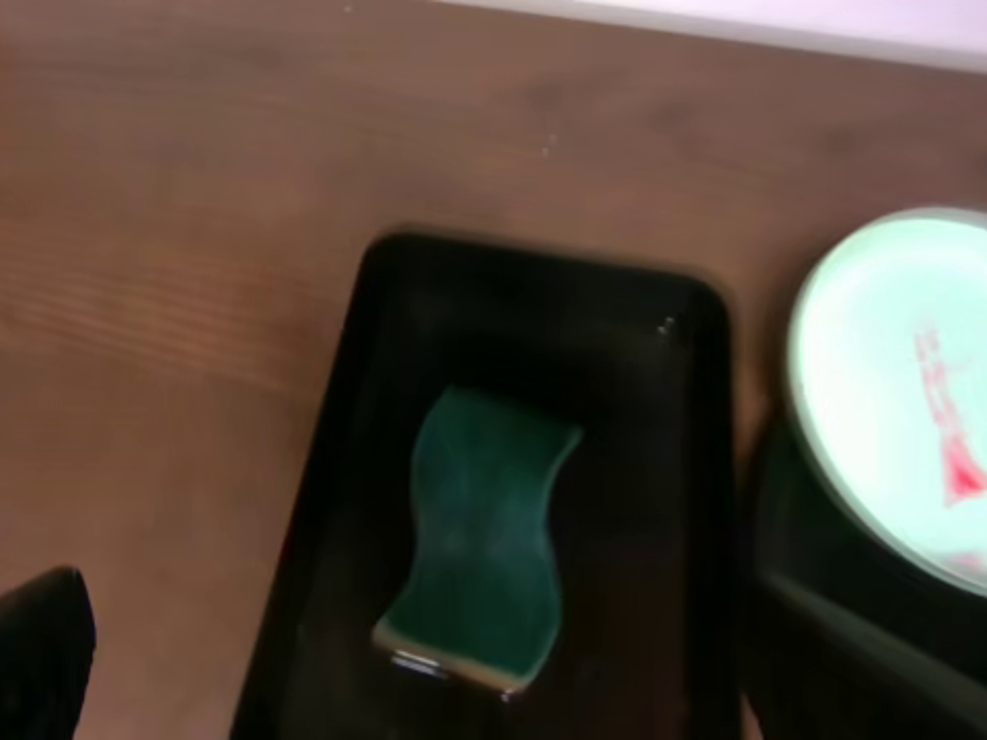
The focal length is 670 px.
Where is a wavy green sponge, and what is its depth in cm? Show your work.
Pixel: (484, 539)
Edges: (457, 673), (515, 403)
Size in pixels = sqrt((515 - 457)^2 + (673 - 403)^2) = 276 px
Physical size: about 11.7 cm
Depth = focal length * physical size / size in pixels = 670 * 11.7 / 276 = 28.4 cm
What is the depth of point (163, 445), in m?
0.34
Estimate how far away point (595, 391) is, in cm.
34.5
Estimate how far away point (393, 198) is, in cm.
40.8
